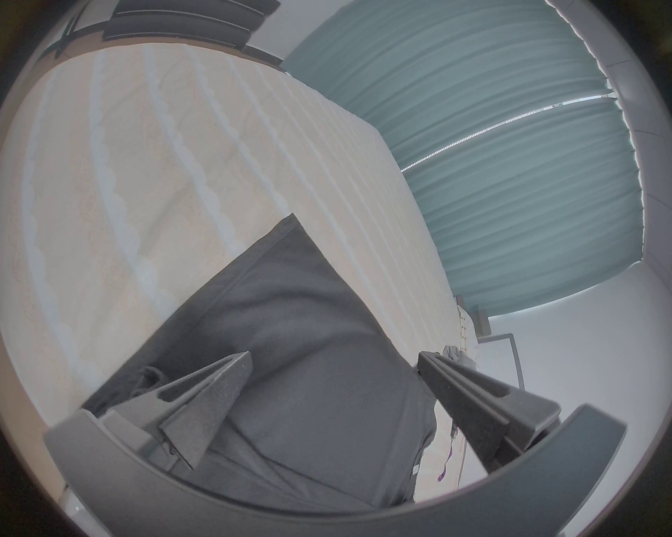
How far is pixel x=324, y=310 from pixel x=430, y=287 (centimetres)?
61.8 cm
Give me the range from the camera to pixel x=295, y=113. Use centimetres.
29.1 cm
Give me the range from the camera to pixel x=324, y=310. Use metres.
0.204 m
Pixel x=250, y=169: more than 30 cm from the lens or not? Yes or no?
no
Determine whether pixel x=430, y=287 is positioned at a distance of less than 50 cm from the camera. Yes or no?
no
